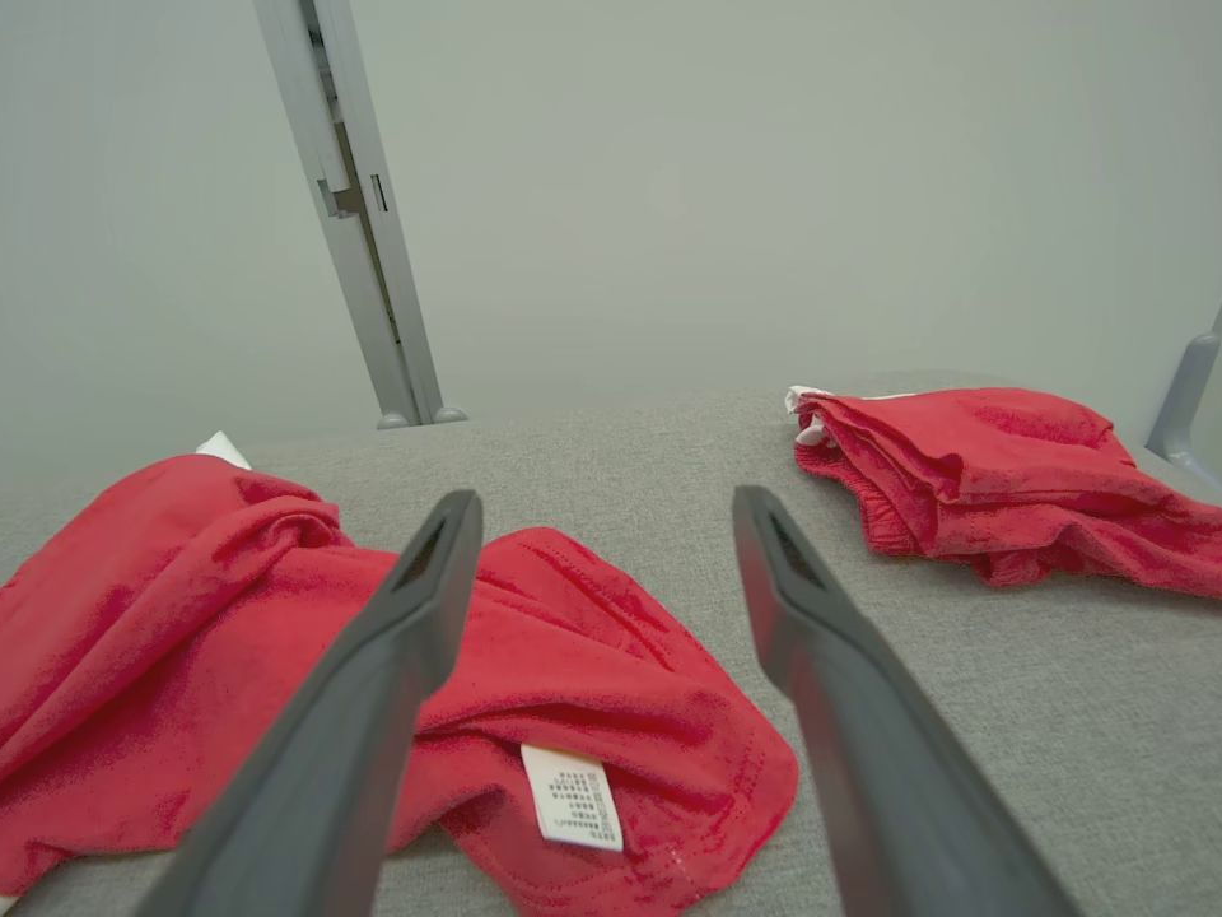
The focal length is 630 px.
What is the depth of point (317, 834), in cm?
5.6
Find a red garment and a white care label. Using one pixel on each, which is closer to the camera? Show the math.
Red garment: at (144, 645), depth ≈ 20.3 cm
White care label: at (563, 774), depth ≈ 17.5 cm
Comparison: 17.5 < 20.3
Answer: white care label
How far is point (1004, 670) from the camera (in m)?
0.228
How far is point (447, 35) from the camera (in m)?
0.559
